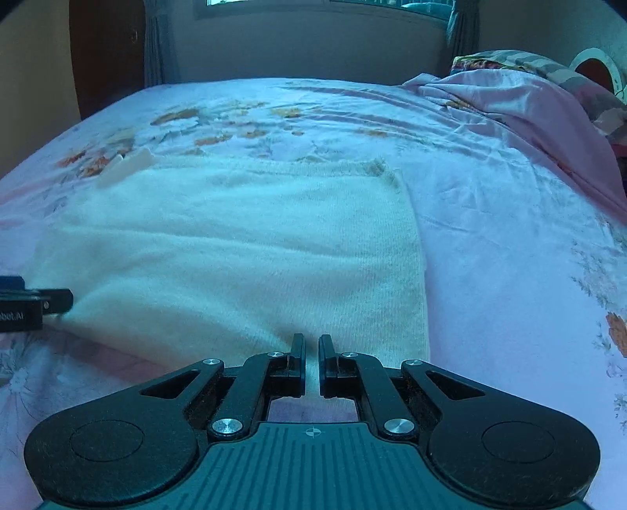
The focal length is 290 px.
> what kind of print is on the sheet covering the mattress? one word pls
Floral
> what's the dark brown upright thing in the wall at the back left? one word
Door
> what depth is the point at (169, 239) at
The camera is 219 millimetres from the point at (169, 239).
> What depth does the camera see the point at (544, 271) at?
I'd estimate 227 millimetres.
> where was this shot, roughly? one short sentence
It was shot in a bedroom, over a bed.
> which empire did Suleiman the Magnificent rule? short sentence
Suleiman the Magnificent ruled the Ottoman Empire.
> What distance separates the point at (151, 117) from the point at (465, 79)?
They're about 887 millimetres apart.
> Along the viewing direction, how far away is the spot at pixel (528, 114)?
That's 464 millimetres.
